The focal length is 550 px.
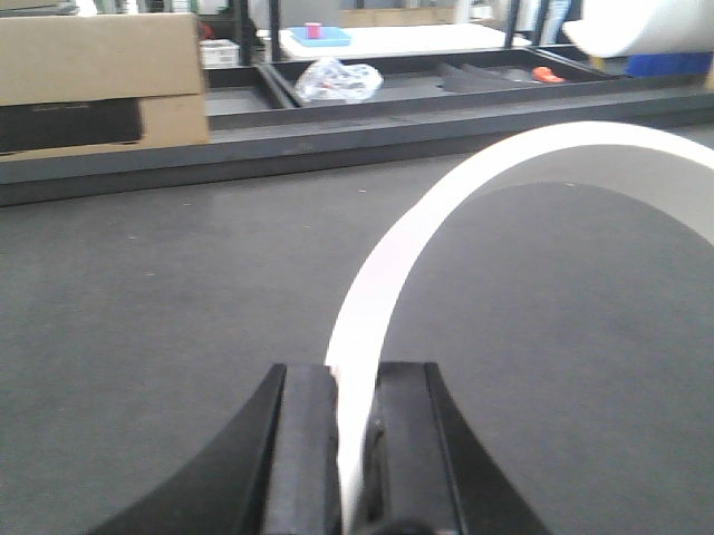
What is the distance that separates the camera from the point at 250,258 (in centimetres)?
78.0

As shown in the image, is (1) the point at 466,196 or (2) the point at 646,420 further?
(2) the point at 646,420

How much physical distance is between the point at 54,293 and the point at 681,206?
708 mm

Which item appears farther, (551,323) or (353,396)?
(551,323)

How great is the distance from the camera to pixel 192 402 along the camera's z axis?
1.802ft

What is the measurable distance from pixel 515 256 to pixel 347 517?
0.734m

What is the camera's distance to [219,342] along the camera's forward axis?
629mm

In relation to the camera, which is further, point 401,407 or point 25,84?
point 25,84

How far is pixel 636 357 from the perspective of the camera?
608mm

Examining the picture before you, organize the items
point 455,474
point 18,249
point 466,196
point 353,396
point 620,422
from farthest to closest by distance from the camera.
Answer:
point 18,249 > point 620,422 > point 466,196 > point 353,396 > point 455,474

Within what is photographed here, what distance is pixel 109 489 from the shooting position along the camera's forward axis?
462 millimetres

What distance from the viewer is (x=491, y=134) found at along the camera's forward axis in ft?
3.748

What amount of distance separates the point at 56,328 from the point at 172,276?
0.152 m

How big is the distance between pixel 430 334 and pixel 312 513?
561 mm

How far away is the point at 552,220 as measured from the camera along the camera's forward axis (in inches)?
34.66

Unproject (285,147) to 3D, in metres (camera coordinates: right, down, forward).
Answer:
(-0.108, -0.181, 1.029)

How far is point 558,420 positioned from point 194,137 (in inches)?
29.00

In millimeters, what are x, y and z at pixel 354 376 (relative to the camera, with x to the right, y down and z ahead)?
(2, 26, 107)

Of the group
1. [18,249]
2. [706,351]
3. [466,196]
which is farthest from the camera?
[18,249]

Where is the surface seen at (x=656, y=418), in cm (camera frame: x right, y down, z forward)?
(30.0, 16.6, 52.9)

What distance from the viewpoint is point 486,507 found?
7.3 cm

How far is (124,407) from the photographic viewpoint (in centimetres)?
54.2

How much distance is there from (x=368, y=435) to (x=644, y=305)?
702mm
